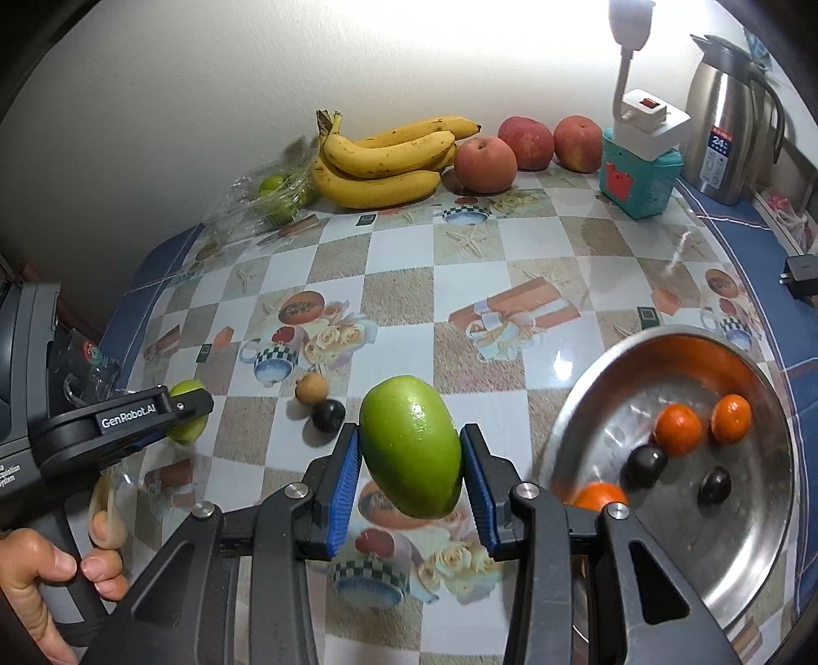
Q: For a 6 cm opening, is the bigger green fruit at pixel [410, 442] narrow enough? Return a boolean.
A: True
Q: Which of the two, the bigger green fruit at pixel [410, 442] or the small tan round fruit at pixel [311, 389], is further from the camera? Answer in a sentence.
A: That's the small tan round fruit.
